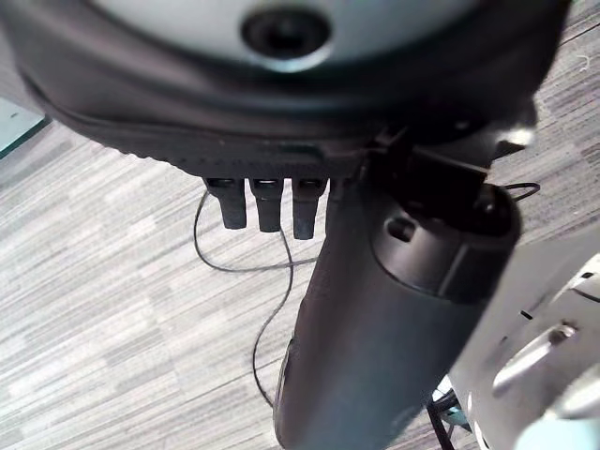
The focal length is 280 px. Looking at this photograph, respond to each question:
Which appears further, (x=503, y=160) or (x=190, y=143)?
(x=503, y=160)

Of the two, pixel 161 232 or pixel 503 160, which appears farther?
pixel 161 232

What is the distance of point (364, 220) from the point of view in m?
0.061

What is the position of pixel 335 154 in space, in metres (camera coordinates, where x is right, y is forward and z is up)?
(0.008, 0.065, 0.019)

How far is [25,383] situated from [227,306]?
61.5 centimetres

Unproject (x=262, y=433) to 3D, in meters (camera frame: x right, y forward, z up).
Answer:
(-0.086, 0.619, -0.433)

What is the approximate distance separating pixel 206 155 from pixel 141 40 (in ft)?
0.103

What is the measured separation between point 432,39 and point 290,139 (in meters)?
0.029

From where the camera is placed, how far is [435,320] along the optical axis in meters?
0.056

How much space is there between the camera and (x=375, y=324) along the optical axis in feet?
0.204

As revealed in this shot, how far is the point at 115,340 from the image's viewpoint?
0.710 meters

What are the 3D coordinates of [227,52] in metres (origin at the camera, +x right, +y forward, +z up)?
(-0.011, 0.043, 0.028)

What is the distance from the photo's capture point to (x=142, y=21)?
0.129 ft

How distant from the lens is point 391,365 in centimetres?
6.5

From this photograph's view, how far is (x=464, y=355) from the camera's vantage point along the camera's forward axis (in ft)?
0.473

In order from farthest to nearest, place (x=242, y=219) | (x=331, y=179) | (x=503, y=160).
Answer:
(x=503, y=160) > (x=242, y=219) > (x=331, y=179)

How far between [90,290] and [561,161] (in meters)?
1.130

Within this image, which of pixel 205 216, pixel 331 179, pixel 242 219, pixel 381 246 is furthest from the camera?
pixel 205 216

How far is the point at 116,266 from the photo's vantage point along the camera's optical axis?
73.7cm

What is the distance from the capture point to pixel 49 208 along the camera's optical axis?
2.621ft

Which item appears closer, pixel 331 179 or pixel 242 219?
pixel 331 179

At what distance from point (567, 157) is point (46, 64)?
2.547 ft

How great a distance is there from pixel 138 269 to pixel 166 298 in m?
0.113
